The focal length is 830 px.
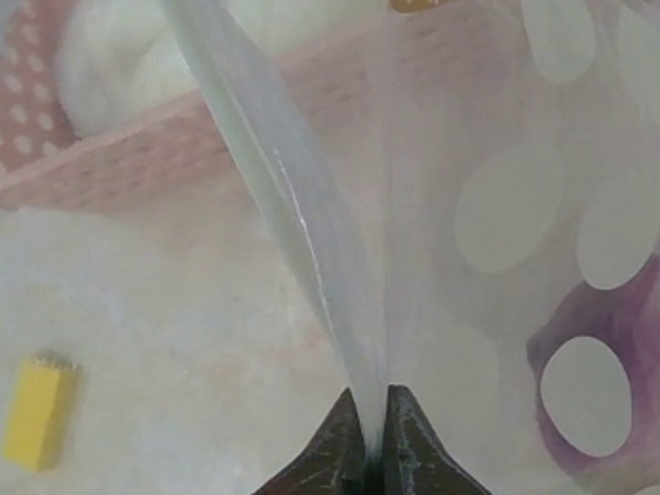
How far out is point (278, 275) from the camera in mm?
359

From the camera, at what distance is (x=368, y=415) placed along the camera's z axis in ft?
0.40

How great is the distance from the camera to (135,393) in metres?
0.39

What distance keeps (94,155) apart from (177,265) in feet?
0.24

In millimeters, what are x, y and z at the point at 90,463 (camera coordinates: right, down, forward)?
(-112, 102, 393)

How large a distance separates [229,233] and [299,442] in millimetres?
98

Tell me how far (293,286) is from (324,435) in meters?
0.24

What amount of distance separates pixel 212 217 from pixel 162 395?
8.4 cm

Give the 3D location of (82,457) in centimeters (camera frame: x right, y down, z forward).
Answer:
(-11.6, 10.0, 39.6)

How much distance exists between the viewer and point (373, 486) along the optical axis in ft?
0.36

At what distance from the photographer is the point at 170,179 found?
376mm

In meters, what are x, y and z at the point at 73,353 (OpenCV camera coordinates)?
(-0.122, 0.051, 0.405)

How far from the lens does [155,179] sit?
37.3cm

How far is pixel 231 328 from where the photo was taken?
36.7 cm

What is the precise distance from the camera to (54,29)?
37.9 cm

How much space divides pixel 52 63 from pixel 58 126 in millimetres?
28

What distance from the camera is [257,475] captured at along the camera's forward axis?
35.3 centimetres
